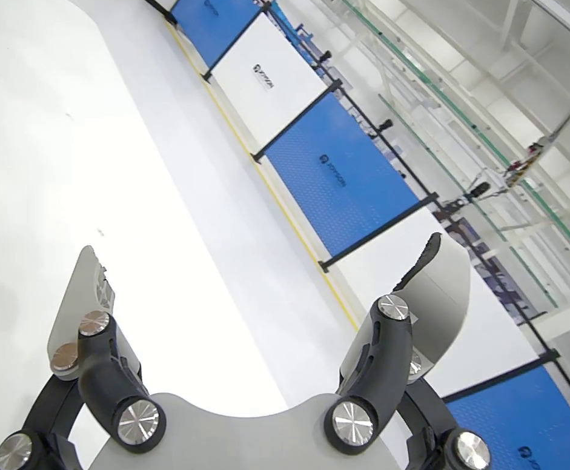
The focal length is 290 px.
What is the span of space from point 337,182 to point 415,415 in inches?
97.06

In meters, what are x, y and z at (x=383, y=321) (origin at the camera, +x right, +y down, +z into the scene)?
(0.027, 0.025, 0.084)

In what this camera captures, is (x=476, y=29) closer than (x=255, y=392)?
No

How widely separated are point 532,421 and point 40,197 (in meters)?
2.965

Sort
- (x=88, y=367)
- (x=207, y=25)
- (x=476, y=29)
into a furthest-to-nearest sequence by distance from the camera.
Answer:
(x=476, y=29), (x=207, y=25), (x=88, y=367)

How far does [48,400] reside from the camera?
74 millimetres

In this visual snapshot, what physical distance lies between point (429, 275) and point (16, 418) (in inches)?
9.29

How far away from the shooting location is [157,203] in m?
0.367

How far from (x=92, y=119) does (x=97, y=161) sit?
0.080m

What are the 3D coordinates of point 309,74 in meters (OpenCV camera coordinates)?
(0.186, -1.419, 2.513)

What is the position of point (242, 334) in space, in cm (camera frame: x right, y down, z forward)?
(-5.7, 12.2, 35.3)

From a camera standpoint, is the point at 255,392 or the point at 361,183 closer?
the point at 255,392

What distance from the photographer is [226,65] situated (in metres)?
2.854

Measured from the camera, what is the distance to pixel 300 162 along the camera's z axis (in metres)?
2.594

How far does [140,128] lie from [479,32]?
4923mm

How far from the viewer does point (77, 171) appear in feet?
0.961

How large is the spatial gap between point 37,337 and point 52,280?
1.88 inches

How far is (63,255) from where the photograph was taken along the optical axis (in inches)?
9.16

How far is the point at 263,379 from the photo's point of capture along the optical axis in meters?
0.339

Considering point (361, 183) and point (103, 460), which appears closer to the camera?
point (103, 460)

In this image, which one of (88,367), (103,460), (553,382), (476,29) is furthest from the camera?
(476,29)

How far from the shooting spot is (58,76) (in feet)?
1.146

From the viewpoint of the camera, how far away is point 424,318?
0.290 feet
